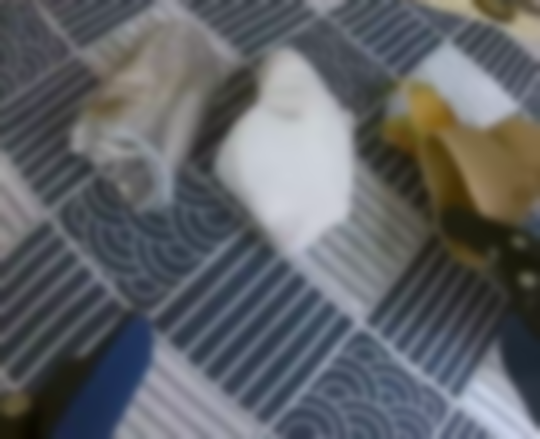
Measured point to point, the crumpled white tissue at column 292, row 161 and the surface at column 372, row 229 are 69 millimeters apart.
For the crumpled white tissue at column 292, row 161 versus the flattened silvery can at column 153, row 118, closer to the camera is the flattened silvery can.
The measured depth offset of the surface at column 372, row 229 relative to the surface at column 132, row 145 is 74 millimeters.
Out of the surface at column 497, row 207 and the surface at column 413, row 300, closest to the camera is the surface at column 497, row 207.
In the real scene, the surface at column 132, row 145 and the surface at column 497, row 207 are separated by 167 millimeters, point to point.
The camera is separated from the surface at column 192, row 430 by 184 millimeters.
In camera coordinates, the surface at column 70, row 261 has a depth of 198 millimeters.
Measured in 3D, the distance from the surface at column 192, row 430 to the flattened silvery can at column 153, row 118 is 138 millimeters.
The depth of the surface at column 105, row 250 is 204 millimeters.
